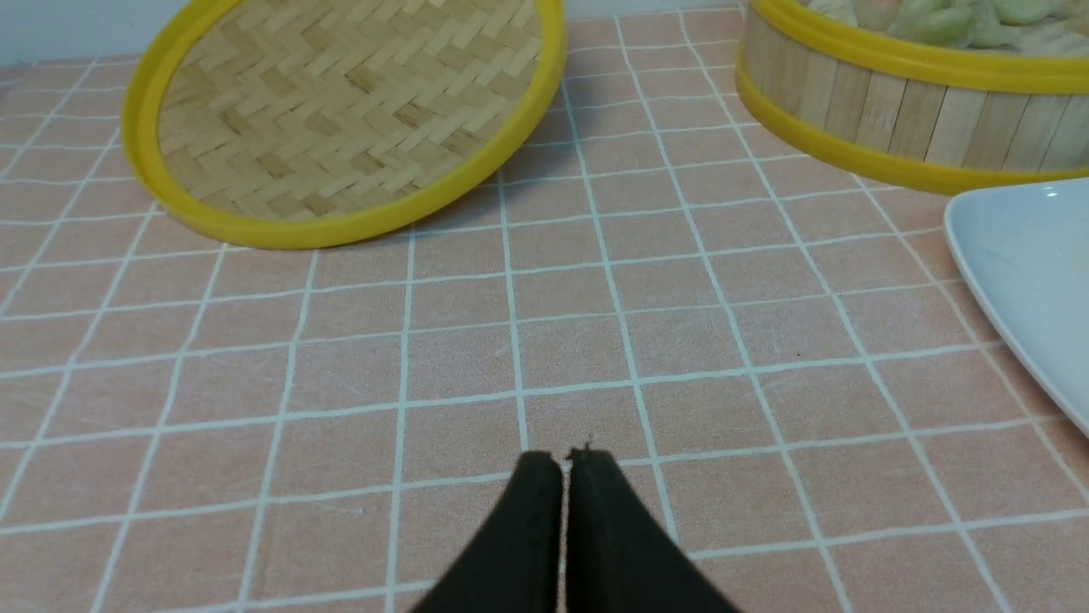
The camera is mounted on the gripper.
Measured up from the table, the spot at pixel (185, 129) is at 3.5 cm.
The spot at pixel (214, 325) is 0.0 cm above the table.
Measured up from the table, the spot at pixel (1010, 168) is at 1.9 cm.
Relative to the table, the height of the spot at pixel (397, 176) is 1.5 cm.
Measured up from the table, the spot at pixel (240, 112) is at 3.5 cm.
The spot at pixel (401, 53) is 4.2 cm above the table.
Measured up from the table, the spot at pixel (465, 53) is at 4.2 cm.
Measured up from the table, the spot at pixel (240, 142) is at 2.7 cm.
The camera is 23.2 cm above the table.
